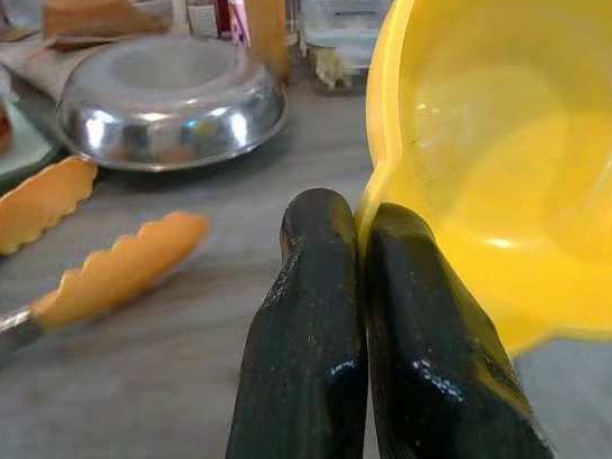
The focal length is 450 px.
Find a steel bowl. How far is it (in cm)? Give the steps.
Pixel: (163, 103)
Opposite edges: (59, 103), (285, 103)
Apparent size = 285 - 59 = 226 px
Actual size ≈ 16.8 cm
Distance from the camera = focal length * actual size / apparent size = 450 * 16.8 / 226 = 33.5 cm
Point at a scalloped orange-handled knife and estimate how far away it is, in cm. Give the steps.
Pixel: (112, 274)
Opposite edges: (71, 270), (96, 314)
Apparent size = sqrt((96 - 71)^2 + (314 - 270)^2) = 51 px
Actual size ≈ 2.5 cm
Distance from the camera = focal length * actual size / apparent size = 450 * 2.5 / 51 = 22.1 cm
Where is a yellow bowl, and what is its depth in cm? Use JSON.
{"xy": [524, 94], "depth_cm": 14.7}
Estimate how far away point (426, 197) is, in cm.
14.2
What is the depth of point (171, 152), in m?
0.313
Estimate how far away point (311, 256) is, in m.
0.070
